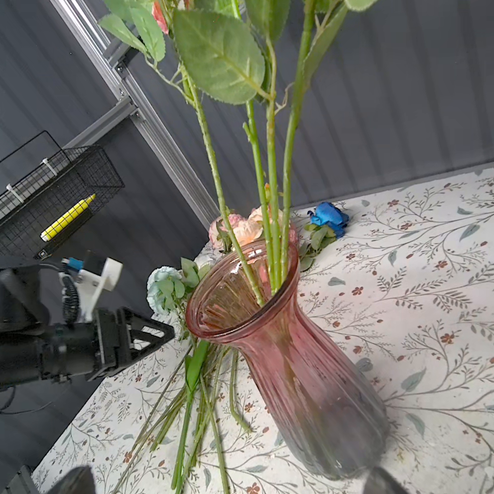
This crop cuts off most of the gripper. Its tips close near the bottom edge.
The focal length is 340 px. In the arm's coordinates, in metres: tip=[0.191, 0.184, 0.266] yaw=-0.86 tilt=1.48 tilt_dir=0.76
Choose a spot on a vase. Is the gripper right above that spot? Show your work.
Vase: at (327, 408)
Where the gripper would land: below the image
Error right in the image ≈ 0.001 m
Error up in the image ≈ 0.134 m
Image right, in the arm's axes = (cos(yaw), sin(yaw)) = (cos(-0.86), sin(-0.86)) = (0.652, -0.758)
Image up, in the arm's axes = (-sin(yaw), cos(yaw)) = (0.758, 0.652)
Move = error right × image right + error up × image up = 0.001 × (0.652, -0.758) + 0.134 × (0.758, 0.652) = (0.102, 0.087) m
New position = tip + move = (0.191, 0.184) + (0.102, 0.087) = (0.293, 0.271) m
Distance to move = √(0.102² + 0.087²) = 0.134 m
Lined up (within 0.02 m)? 0.134 ≥ 0.02, so no
